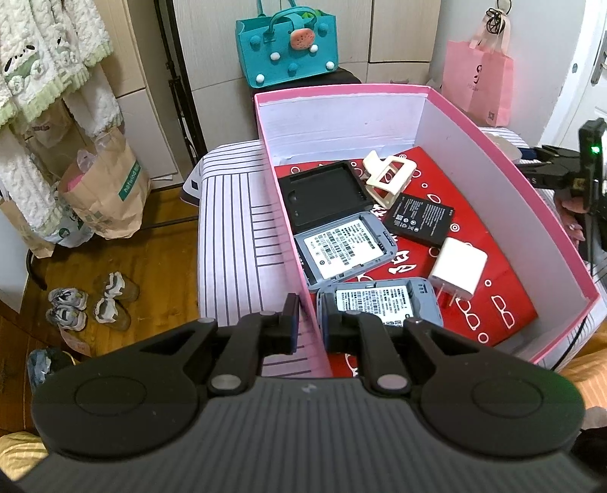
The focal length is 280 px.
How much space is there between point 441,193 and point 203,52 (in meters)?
0.880

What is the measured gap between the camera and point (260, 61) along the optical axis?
0.701 metres

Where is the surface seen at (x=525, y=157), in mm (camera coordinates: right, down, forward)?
(322, -113, 311)

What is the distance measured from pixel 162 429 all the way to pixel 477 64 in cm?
116.3

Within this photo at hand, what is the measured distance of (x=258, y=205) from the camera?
0.979ft

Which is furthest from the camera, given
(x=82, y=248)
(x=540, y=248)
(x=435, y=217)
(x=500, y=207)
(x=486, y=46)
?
(x=82, y=248)

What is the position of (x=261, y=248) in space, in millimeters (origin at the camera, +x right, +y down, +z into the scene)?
(-43, 14, 264)

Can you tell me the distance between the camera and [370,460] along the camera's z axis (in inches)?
1.43

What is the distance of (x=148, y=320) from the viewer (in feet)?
2.900

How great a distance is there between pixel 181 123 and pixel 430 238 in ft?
4.084

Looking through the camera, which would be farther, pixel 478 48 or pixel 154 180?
pixel 154 180

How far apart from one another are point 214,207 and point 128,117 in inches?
38.91

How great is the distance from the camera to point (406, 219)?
0.266 meters

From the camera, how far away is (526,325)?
0.584 ft

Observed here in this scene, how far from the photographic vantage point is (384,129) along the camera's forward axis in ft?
1.027

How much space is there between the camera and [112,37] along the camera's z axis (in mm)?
633

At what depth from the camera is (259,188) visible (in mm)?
314

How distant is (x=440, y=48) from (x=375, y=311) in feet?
4.258

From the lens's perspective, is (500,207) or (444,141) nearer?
(500,207)

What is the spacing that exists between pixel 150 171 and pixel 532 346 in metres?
1.408

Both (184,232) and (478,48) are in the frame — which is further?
(184,232)

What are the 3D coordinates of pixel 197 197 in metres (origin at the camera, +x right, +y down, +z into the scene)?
(-0.179, -0.059, 0.433)

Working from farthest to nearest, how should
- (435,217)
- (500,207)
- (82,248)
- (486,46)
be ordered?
1. (82,248)
2. (486,46)
3. (435,217)
4. (500,207)
